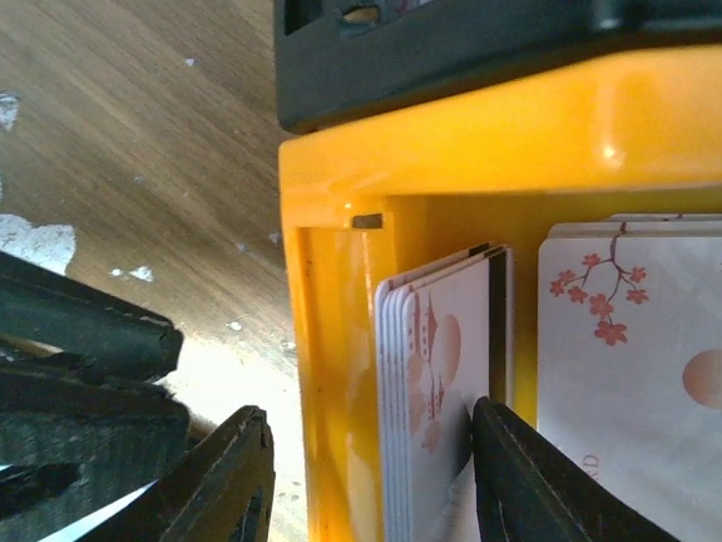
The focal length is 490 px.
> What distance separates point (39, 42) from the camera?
12.1 centimeters
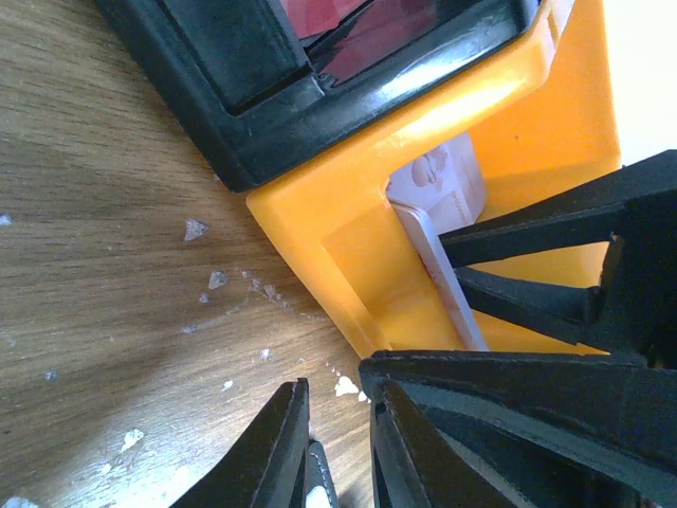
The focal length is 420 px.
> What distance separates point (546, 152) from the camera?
21.9 centimeters
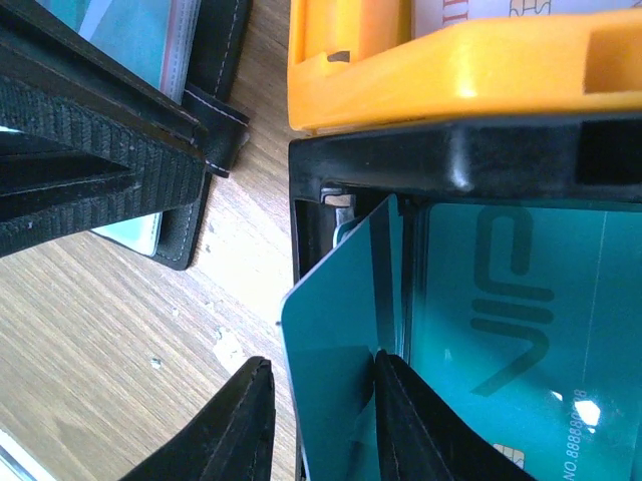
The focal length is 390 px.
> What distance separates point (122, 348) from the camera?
17.5 centimeters
